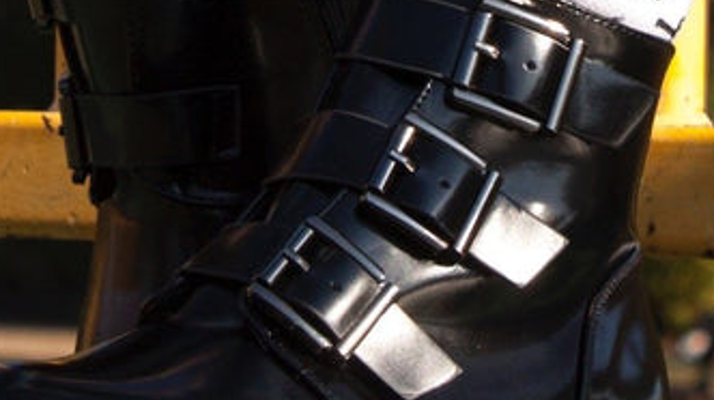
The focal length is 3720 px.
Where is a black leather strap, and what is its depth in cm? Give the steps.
Location: (504, 63)
Edges: (366, 16), (646, 112)
Apparent size = sqrt((646 - 366)^2 + (112 - 16)^2) = 296 px
Physical size: about 9.9 cm
Depth = focal length * physical size / apparent size = 3720 * 9.9 / 296 = 124.4 cm
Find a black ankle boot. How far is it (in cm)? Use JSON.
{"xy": [370, 345], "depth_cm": 121.8}
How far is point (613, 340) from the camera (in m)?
1.28
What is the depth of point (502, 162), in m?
1.25
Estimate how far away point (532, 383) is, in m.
1.25
